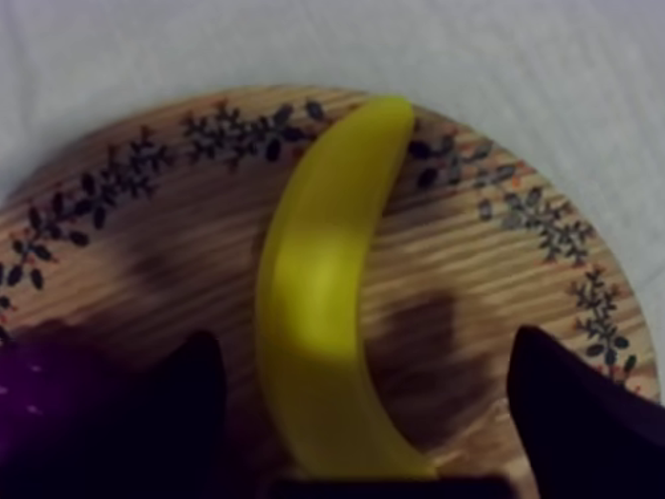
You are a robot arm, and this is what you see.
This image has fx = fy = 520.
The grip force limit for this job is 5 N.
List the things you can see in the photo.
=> I can see a yellow banana, a round wood-grain plate or board with a leafy border, a pale surface beneath it, a dark purple object at the left edge, and dark gripper fingers.
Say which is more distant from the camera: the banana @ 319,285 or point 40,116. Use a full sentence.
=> Between the banana @ 319,285 and point 40,116, the greater distance from the camera belongs to point 40,116.
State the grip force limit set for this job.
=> 5 N.
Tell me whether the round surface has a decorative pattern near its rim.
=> Yes, a leafy pattern with small red dots runs around its rim.
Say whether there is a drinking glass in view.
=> No, there isn't one.
